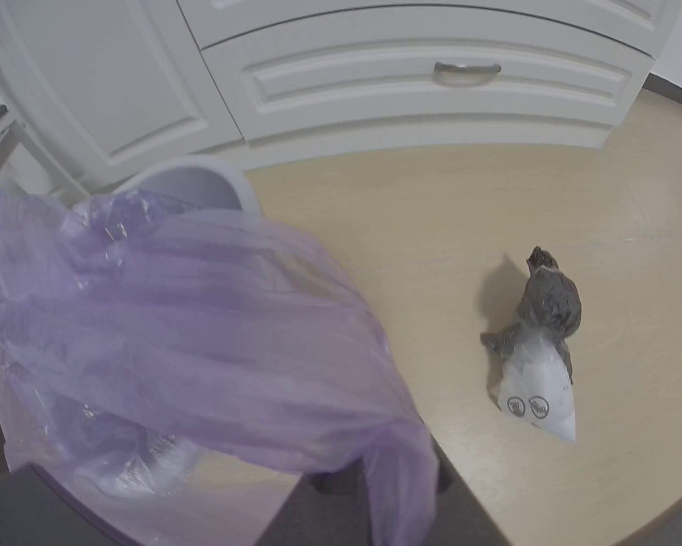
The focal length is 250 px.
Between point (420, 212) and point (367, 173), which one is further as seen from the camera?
point (367, 173)

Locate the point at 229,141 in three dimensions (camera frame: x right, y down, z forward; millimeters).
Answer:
(-222, -251, 445)

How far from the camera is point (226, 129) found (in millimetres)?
417

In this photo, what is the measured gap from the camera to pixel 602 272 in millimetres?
285

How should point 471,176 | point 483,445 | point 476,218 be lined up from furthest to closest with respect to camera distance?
point 471,176, point 476,218, point 483,445

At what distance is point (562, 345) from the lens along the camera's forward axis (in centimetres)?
21.0

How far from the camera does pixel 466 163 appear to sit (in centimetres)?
42.1

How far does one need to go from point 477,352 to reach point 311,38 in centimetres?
48.6

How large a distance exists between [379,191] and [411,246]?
123 millimetres

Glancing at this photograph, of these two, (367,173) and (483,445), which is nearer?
(483,445)

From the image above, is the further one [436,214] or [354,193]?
[354,193]

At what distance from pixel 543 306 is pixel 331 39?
428 millimetres

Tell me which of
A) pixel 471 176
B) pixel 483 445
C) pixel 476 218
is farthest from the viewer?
pixel 471 176

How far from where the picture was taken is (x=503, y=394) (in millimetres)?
237

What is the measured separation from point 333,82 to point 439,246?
307 millimetres

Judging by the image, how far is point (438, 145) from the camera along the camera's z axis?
0.451 meters

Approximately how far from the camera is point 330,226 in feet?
1.367

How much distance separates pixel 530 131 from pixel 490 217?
0.240 metres

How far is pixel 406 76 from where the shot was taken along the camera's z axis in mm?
325

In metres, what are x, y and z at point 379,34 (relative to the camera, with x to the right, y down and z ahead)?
(0.042, -0.331, 0.268)

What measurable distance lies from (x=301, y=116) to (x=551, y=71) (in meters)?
0.442

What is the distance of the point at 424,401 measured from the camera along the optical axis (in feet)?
0.923

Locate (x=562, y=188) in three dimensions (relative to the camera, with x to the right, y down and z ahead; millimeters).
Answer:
(418, -161, 361)
